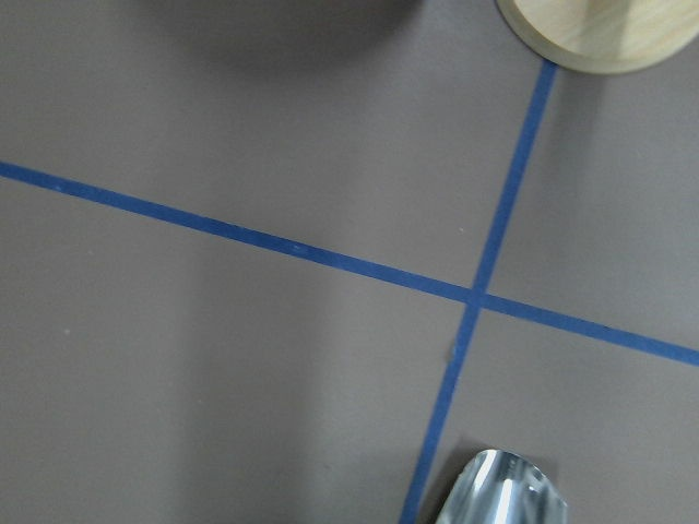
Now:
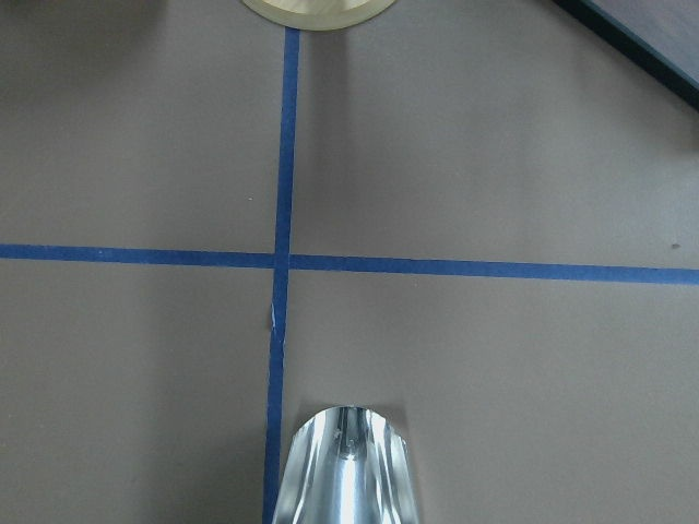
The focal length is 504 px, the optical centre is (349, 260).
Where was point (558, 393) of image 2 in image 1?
out of view
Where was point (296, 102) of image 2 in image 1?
[534, 140]
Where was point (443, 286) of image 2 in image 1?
[627, 360]
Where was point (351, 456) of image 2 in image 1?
[508, 502]
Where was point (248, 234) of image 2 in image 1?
[450, 263]
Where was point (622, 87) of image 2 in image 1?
out of view
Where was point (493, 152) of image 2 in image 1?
out of view
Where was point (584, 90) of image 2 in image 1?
out of view
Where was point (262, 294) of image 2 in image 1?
[449, 326]
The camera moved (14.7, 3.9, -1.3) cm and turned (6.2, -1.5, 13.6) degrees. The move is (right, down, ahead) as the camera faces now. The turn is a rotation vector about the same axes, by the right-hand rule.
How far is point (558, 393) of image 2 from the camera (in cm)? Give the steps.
Match in image 1: out of view, so can't triangulate
Depth by eye: about 33.5 cm
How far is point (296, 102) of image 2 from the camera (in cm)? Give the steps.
Match in image 1: (534, 140)
Lens distortion: small
Corrected for the turn = (534, 140) rotated by (-6.2, 1.5, -13.6) degrees = (518, 154)
Shift in x = 518 - 296 = 222 px
Pixels from centre = 518 - 349 = 169 px
Depth = (focal length * move right - pixels from centre * move ahead) / shift = (504 * 14.7 - 169 * (-1.3)) / 222 = (7408.8 - (-219.7)) / 222 = 7628.5 / 222 = 34.4 cm
